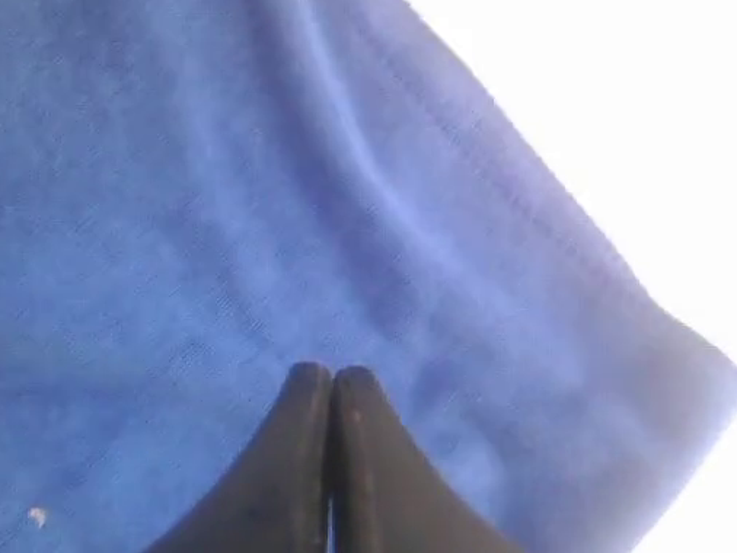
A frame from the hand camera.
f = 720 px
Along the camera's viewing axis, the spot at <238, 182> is 216 mm out.
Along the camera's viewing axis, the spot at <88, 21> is 207 mm out.
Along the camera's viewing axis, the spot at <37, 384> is 207 mm out.
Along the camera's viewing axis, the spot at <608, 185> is 247 mm out.
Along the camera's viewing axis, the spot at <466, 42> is 240 mm out.
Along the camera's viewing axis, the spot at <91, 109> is 208 mm out.
